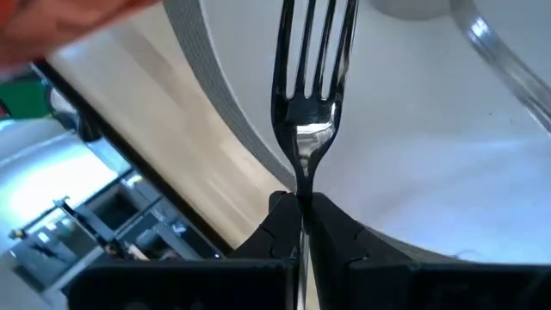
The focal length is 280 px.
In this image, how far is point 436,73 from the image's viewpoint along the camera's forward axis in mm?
130

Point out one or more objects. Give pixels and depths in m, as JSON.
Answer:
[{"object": "silver fork", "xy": [308, 110], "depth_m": 0.097}]

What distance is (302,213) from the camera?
0.297 ft

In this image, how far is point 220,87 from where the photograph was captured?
0.228 m

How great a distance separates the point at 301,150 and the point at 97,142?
21.23 inches

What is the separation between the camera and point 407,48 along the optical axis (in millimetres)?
130

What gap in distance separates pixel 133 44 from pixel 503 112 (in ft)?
0.986

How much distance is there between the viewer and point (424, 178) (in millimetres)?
168

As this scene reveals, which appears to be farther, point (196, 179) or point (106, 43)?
point (196, 179)

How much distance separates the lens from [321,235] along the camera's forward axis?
76 millimetres

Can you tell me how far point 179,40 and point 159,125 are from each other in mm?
158

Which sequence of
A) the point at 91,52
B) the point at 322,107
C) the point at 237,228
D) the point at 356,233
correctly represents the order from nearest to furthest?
the point at 356,233
the point at 322,107
the point at 91,52
the point at 237,228

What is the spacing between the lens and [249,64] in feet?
0.637

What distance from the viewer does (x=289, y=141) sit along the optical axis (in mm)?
97

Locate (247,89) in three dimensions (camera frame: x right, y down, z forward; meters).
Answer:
(-0.023, -0.051, 0.210)

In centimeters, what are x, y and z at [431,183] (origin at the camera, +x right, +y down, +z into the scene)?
(9.2, 1.6, 16.7)

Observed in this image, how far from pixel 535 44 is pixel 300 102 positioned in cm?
9.2

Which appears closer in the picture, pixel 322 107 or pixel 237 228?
pixel 322 107
